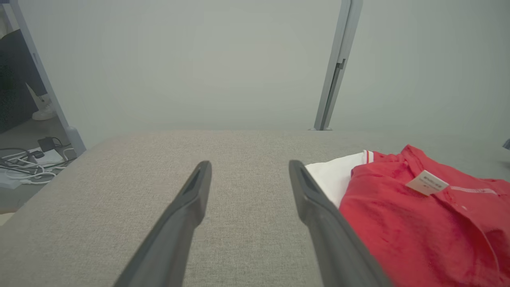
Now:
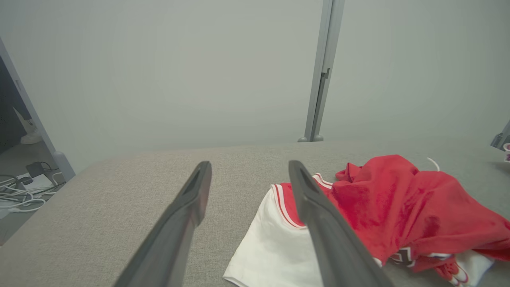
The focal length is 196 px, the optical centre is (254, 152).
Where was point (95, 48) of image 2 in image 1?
[112, 24]
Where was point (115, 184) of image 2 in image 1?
[131, 156]
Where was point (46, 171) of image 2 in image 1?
[57, 146]
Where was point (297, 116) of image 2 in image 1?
[308, 105]
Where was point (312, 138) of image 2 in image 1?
[322, 127]
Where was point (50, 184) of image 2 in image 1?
[61, 159]
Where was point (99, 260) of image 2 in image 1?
[118, 222]
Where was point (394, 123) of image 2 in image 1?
[405, 120]
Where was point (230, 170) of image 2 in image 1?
[243, 150]
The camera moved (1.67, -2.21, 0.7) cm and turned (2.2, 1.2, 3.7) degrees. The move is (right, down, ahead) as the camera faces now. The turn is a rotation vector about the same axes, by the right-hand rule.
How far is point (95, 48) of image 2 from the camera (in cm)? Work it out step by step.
Match in image 1: (112, 24)
Lens distortion: too large to triangulate
Estimated depth ≈ 57.5 cm
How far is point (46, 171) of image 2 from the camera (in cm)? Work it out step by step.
Match in image 1: (57, 146)
Lens distortion: too large to triangulate
Estimated depth ≈ 101.7 cm
